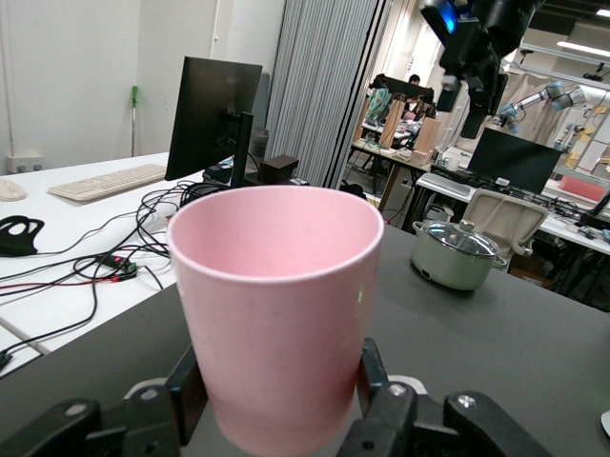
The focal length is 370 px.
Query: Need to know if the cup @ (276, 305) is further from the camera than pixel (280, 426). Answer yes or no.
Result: no
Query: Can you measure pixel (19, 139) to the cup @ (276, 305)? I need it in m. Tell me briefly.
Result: Straight line: 2.55 metres.
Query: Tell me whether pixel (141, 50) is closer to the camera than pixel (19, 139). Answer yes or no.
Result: no
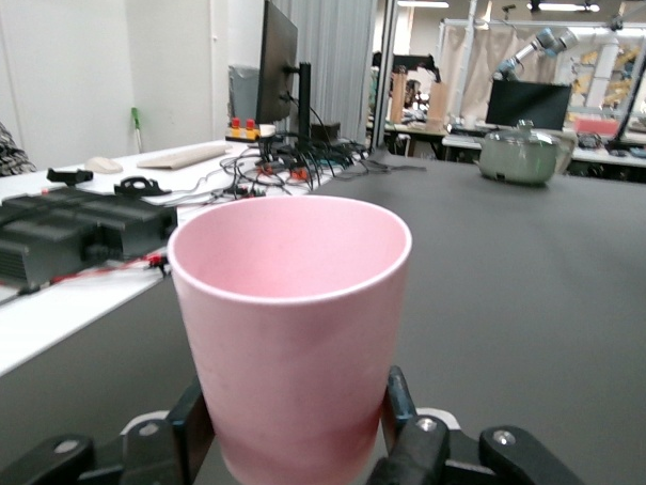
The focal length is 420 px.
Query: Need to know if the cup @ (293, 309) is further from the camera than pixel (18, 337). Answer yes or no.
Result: no
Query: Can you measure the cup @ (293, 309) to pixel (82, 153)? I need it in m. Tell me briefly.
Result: Straight line: 2.75 metres.
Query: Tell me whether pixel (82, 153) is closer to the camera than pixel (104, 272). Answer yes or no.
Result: no
